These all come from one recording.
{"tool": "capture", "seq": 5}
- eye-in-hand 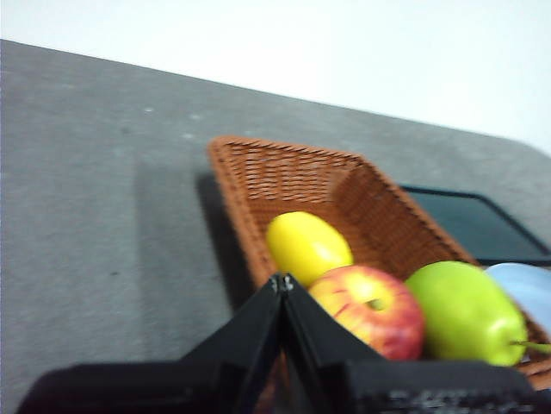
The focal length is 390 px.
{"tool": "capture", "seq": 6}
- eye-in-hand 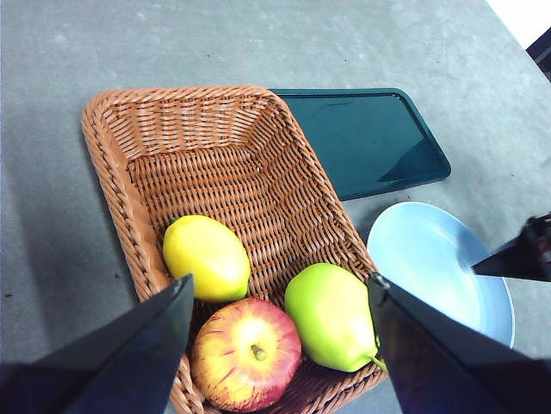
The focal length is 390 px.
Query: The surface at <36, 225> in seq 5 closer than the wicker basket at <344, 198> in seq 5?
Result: yes
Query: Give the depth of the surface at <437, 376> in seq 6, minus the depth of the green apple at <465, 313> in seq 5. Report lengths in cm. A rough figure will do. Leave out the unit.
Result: -17
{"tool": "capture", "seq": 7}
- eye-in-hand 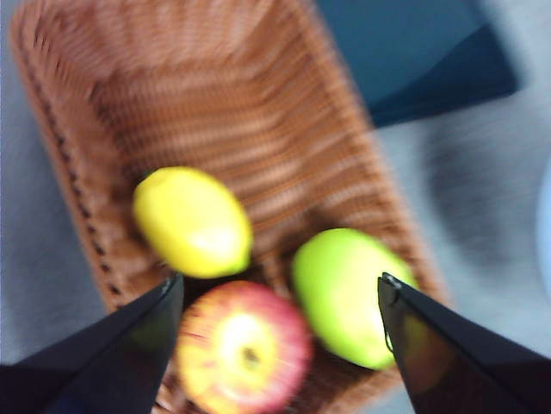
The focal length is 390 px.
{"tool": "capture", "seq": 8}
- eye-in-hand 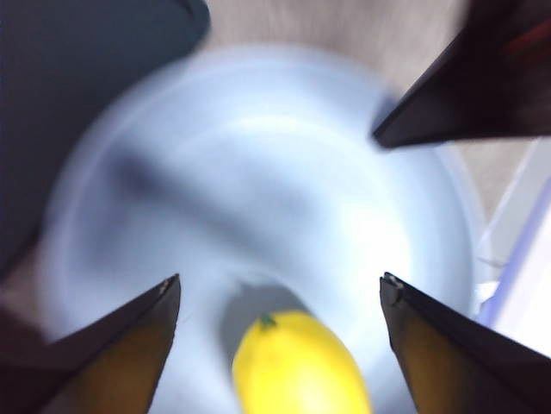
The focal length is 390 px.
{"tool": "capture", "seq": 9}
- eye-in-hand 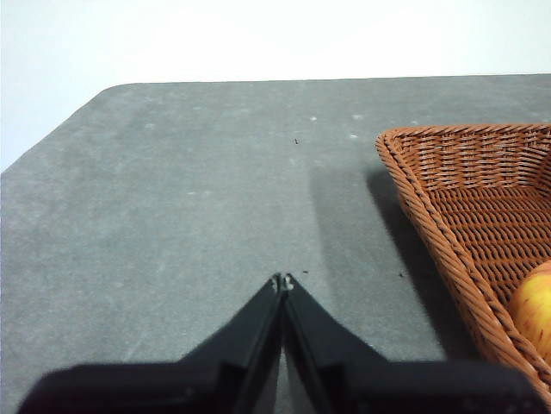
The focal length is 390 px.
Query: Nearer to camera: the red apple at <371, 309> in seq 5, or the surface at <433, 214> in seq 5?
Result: red apple at <371, 309> in seq 5
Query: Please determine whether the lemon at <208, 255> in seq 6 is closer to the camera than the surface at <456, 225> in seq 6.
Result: yes
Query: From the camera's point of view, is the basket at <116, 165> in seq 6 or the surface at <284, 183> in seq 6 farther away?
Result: surface at <284, 183> in seq 6
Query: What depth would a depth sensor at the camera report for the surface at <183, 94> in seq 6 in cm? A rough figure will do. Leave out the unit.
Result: 36
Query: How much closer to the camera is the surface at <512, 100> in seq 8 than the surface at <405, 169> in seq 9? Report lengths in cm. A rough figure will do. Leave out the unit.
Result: 17
